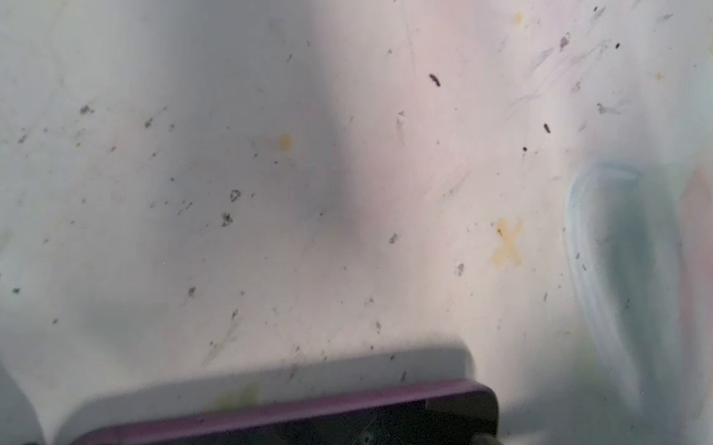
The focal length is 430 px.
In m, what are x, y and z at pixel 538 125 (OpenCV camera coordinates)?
(0.071, -0.038, 0.199)

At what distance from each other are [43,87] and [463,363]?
16.7cm

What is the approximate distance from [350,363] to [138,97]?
99 millimetres

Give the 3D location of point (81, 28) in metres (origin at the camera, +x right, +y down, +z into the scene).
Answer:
(-0.059, -0.039, 0.081)

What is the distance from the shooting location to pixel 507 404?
0.674 ft

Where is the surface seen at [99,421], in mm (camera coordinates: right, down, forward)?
(-60, 44, 90)

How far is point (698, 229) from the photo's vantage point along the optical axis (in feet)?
1.064

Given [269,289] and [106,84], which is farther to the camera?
[269,289]

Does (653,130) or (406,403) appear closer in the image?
(406,403)

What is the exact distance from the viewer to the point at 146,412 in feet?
0.321

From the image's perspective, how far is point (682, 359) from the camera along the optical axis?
1.088 ft

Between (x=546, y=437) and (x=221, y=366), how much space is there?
0.178 metres

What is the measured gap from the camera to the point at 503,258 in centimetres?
19.3

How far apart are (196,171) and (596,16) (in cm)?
19.9

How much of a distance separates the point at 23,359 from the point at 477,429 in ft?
0.472

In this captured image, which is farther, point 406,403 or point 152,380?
point 406,403

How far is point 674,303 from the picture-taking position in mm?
312

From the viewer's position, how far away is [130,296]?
0.304ft

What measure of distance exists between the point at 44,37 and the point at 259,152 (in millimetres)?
56

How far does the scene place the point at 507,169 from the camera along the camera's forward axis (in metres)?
0.188

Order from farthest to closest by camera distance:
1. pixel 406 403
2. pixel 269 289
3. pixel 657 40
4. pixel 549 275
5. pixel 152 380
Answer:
pixel 657 40
pixel 549 275
pixel 406 403
pixel 269 289
pixel 152 380

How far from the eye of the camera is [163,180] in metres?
0.096

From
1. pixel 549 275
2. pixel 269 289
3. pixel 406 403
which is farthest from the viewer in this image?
pixel 549 275
